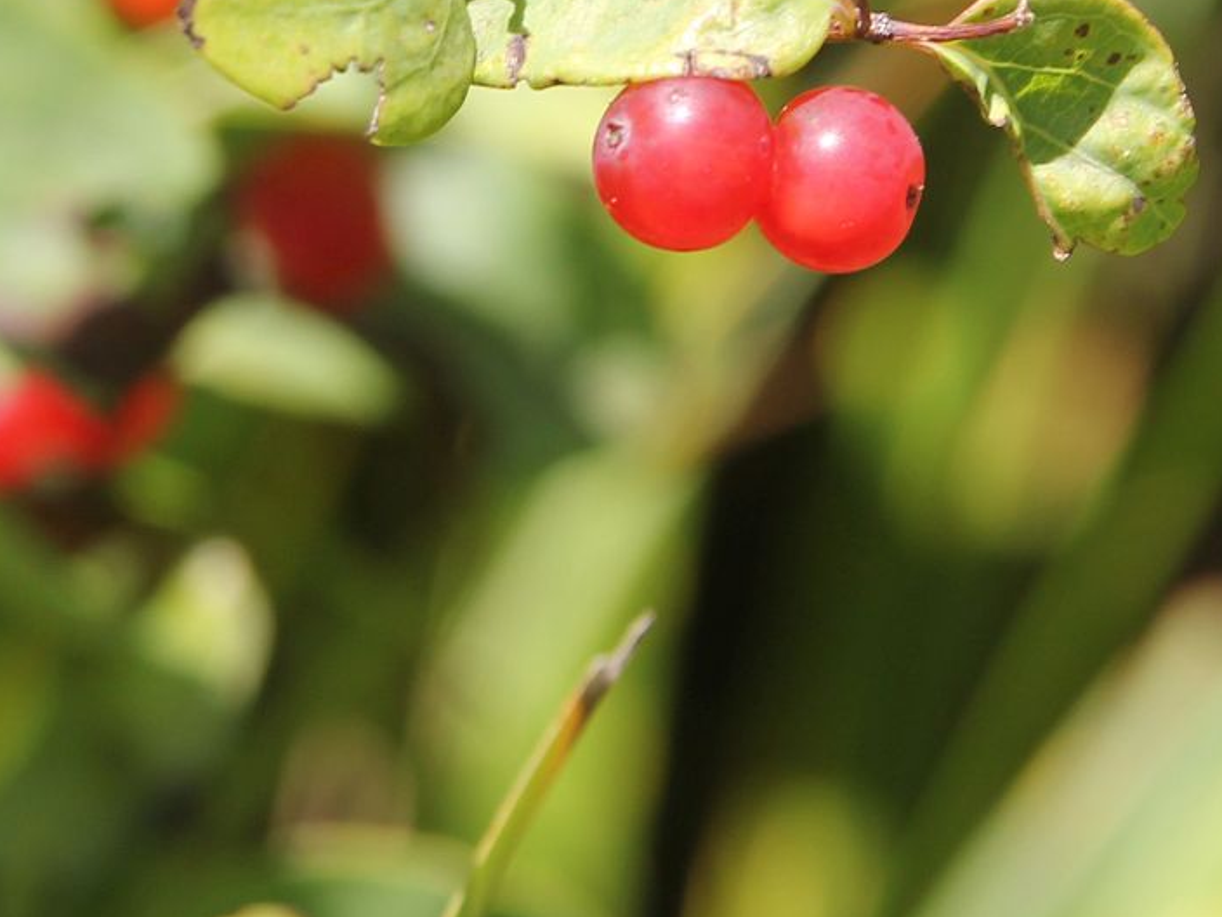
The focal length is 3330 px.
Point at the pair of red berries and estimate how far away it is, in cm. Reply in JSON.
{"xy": [759, 171], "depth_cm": 13.6}
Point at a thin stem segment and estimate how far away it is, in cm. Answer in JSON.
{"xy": [906, 30], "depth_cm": 13.3}
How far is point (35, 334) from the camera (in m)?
0.197
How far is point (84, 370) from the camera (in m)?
0.198
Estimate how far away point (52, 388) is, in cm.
20.3
